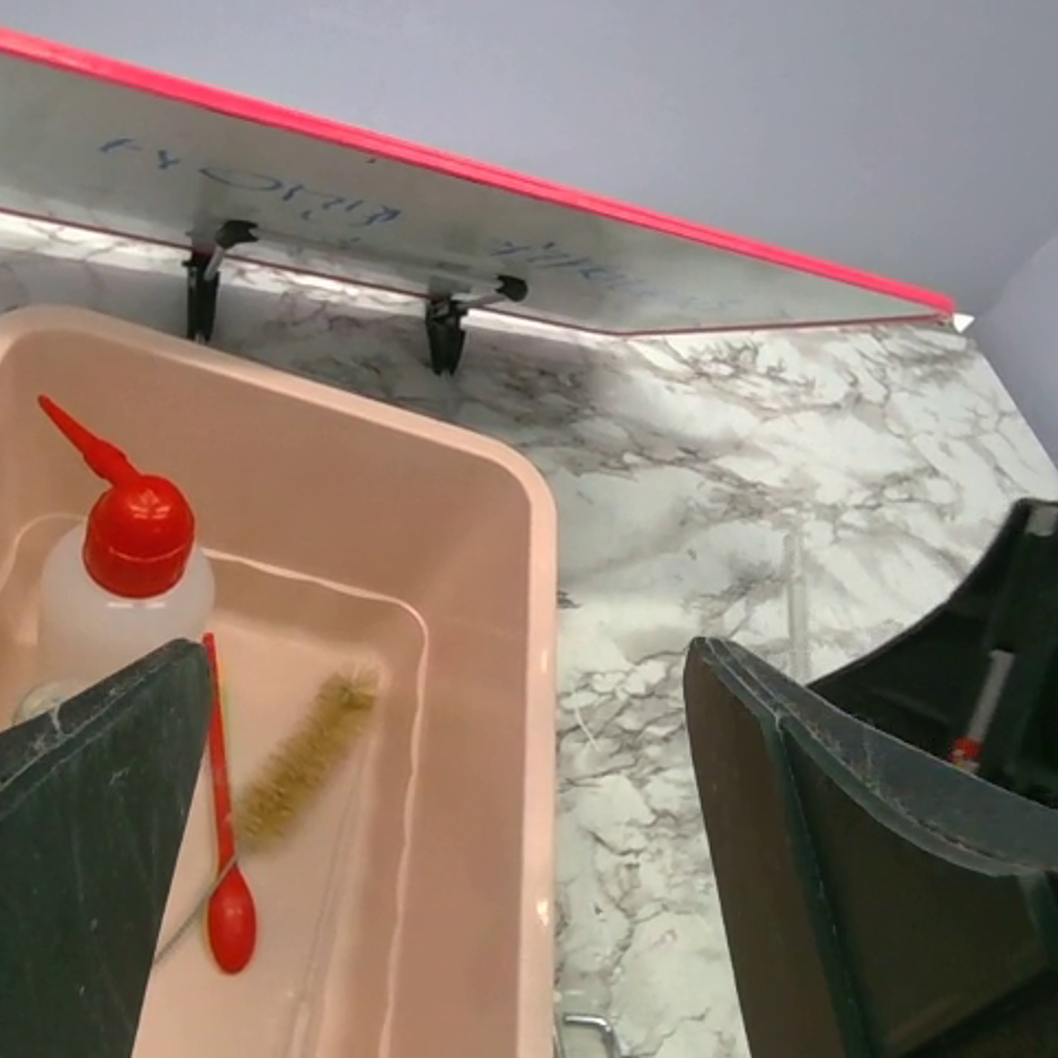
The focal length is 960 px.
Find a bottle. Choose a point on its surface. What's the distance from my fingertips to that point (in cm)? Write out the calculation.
Where the fingertips would meet: pixel (451, 661), depth ≈ 14.9 cm
Bottle: pixel (128, 585), depth ≈ 31.1 cm
Ahead = object depth − fingertip depth = 31.1 − 14.9 = 16.2 cm
Right of the fingertips ≈ -11.3 cm
Down from the fingertips ≈ -0.4 cm
Distance = √(ahead² + right² + down²) = √(16.2² + (-11.3)² + (-0.4)²) = 19.8 cm
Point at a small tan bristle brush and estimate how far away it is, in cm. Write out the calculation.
Location: (292, 781)
Opposite edges: (241, 845), (370, 672)
Span in the image = √((370 − 241)² + (845 − 672)²) = 216 px
Physical span ≈ 9.8 cm
Distance from the camera = focal length × physical span ÷ span in the image = 960 × 9.8 ÷ 216 = 43.6 cm
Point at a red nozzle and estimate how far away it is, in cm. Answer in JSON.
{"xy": [142, 523], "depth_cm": 29.7}
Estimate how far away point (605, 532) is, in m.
0.59
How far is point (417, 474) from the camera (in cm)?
38.3
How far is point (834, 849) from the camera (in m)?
0.09
